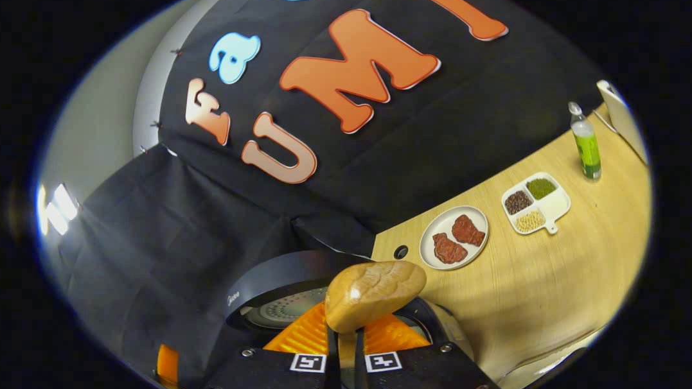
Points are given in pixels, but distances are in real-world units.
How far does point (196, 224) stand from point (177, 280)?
0.38 meters

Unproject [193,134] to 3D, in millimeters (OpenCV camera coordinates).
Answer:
(-642, -303, 664)

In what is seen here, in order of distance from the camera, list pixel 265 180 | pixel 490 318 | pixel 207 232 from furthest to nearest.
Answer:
pixel 207 232, pixel 265 180, pixel 490 318

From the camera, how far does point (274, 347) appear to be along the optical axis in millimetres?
67

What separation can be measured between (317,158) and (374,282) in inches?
24.56

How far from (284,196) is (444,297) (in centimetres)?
72.6

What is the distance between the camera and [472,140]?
50.5 centimetres

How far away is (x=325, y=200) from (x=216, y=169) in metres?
0.51

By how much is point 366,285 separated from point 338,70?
556mm

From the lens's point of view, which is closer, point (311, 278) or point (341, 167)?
point (311, 278)

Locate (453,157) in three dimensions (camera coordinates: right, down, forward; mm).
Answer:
(331, -133, 563)

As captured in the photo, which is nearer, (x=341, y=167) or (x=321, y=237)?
(x=341, y=167)

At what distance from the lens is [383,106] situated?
505mm

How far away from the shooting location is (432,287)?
1.434 feet

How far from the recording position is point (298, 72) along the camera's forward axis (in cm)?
46.4

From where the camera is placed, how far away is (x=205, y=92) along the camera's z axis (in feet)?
1.71

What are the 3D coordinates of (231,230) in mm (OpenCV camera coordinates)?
(-637, 221, 1003)

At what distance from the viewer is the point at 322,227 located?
3.089 feet

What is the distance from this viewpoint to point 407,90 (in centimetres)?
45.7

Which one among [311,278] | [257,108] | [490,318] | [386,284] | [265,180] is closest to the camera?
[386,284]

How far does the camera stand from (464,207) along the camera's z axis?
516mm

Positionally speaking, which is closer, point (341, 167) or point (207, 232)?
point (341, 167)

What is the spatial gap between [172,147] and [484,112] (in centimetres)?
127.7
